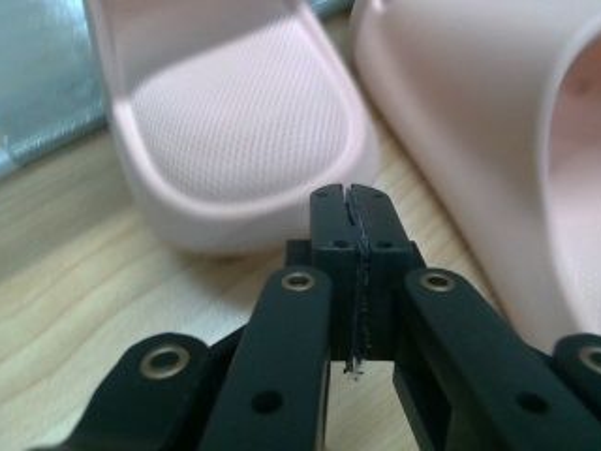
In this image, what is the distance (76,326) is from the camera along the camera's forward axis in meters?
0.146

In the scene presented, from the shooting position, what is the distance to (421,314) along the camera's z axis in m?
0.066

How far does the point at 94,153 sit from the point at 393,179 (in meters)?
0.131

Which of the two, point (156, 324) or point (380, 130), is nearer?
point (156, 324)

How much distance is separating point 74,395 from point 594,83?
0.776 feet

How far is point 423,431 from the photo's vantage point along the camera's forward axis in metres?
0.067

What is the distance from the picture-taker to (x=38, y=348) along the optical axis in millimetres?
143

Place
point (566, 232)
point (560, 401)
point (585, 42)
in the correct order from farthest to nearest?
point (566, 232), point (585, 42), point (560, 401)

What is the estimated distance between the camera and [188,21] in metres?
0.179

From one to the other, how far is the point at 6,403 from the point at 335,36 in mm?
212

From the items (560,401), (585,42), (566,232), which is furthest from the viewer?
(566,232)

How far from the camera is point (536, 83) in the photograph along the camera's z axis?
0.110 metres

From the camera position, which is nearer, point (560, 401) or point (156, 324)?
point (560, 401)

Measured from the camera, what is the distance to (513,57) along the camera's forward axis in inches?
4.59

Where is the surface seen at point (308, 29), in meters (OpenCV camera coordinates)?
(0.004, -0.089, 0.183)

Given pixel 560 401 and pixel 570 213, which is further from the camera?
pixel 570 213

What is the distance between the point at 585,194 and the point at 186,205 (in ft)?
0.463

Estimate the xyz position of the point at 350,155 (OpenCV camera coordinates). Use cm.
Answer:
(1.8, -2.5, 14.3)

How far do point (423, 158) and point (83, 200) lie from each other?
5.55 inches

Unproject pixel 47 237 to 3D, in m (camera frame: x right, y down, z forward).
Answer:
(-0.098, 0.005, 0.162)

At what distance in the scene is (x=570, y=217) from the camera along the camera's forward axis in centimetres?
13.6

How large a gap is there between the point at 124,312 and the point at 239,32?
0.415 ft

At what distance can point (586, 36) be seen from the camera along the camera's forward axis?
0.102m
